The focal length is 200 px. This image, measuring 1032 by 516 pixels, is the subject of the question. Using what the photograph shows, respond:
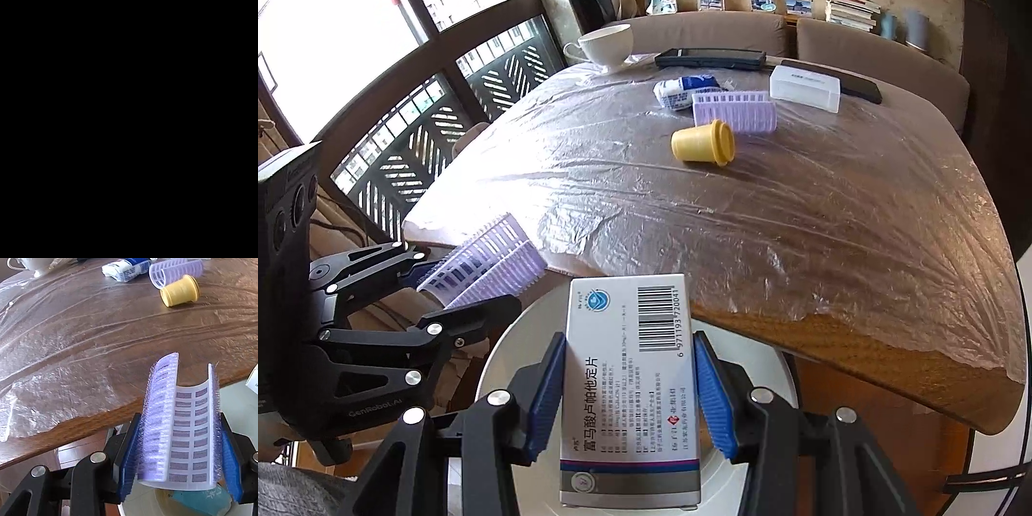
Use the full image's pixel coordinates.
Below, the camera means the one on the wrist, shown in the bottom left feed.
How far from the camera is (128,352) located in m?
0.19

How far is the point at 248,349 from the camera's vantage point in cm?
17.5

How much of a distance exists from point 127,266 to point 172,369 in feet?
0.71

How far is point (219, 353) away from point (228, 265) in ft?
0.74

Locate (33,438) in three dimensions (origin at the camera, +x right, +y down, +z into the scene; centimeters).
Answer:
(-8.4, 4.4, 15.8)

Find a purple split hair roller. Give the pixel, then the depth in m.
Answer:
[183,420], 0.094 m

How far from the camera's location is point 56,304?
0.26 meters

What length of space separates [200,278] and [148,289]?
0.08m

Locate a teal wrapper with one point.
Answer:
(206,501)

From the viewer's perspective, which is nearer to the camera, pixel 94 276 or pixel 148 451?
pixel 148 451

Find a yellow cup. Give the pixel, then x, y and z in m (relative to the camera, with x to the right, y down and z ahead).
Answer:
[180, 291], at (0.053, -0.107, 0.204)

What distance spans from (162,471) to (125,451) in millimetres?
18

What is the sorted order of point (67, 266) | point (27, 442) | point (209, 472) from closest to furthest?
point (209, 472)
point (27, 442)
point (67, 266)

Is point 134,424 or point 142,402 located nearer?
point 134,424

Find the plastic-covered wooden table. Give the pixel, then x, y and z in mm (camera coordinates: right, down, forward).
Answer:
[100, 340], at (-30, -46, 206)

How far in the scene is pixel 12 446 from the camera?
0.15 m

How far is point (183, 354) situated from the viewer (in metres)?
0.18

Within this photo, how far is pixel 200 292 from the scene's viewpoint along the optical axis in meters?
0.23

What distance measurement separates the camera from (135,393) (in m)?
0.17

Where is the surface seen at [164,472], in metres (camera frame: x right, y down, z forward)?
(0.013, 0.035, 0.077)

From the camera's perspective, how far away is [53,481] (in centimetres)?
7.7
